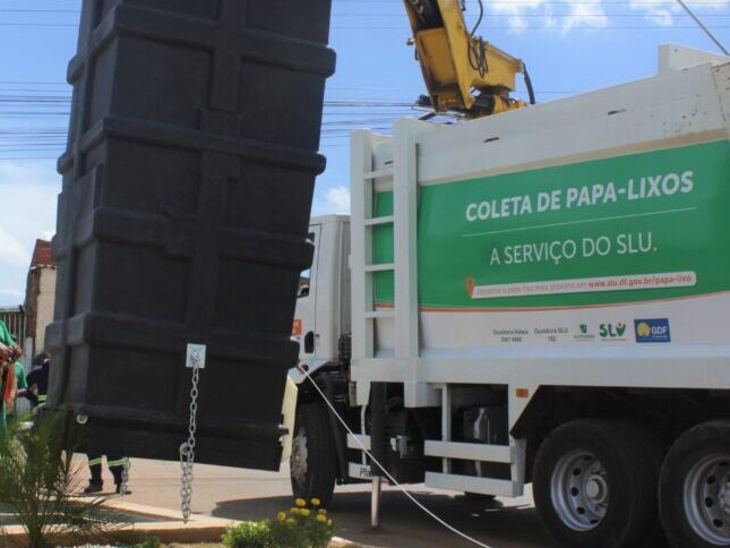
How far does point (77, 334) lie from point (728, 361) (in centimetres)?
371

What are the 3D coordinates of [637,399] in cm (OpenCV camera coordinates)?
(178, 82, 787)

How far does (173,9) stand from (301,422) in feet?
16.3

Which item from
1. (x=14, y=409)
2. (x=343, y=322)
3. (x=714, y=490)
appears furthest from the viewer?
(x=343, y=322)

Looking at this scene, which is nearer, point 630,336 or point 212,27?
point 212,27

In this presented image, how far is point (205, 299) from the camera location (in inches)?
247

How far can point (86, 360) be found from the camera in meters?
6.05

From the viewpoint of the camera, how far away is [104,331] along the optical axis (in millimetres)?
6025

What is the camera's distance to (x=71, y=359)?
20.5 ft

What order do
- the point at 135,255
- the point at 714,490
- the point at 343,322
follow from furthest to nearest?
1. the point at 343,322
2. the point at 714,490
3. the point at 135,255

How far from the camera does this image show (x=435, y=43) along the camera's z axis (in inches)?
476

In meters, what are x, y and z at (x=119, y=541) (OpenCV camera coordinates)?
(-1.30, 1.41, 6.15)

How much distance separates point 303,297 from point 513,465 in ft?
10.3

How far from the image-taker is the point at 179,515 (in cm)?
801

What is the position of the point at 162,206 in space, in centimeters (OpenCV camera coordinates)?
(-107, -36, 617)

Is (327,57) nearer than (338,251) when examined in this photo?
Yes

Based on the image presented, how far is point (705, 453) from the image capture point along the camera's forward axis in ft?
23.4

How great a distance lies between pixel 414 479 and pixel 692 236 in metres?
3.23

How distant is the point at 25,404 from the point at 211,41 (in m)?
4.80

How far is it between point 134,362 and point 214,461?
2.40 ft

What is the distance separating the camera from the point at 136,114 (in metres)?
6.08

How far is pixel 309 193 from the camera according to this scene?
6581mm

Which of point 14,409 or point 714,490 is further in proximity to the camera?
point 14,409
